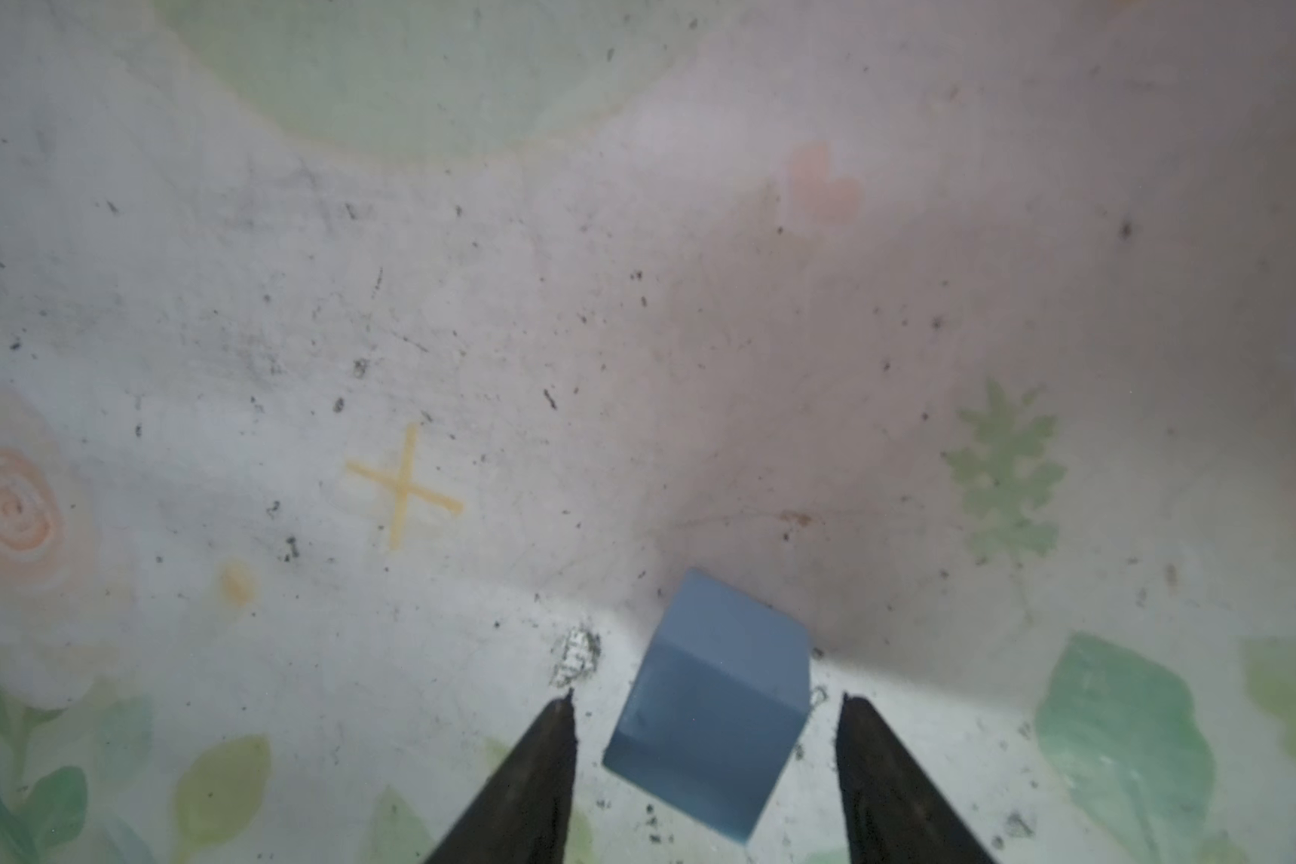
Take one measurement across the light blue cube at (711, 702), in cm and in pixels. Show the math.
Physical span ≈ 2.9 cm
Edges: (640, 668), (794, 743)
Span in the image = √((794 − 640)² + (743 − 668)²) = 171 px
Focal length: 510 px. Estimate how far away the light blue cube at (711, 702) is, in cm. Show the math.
Distance from the camera = focal length × physical span ÷ span in the image = 510 × 2.9 ÷ 171 = 8.6 cm
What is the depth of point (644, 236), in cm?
10.9
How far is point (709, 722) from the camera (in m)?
0.09
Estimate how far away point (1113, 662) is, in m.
0.10
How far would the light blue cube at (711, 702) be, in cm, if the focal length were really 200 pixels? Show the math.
Distance from the camera = focal length × physical span ÷ span in the image = 200 × 2.9 ÷ 171 = 3.4 cm
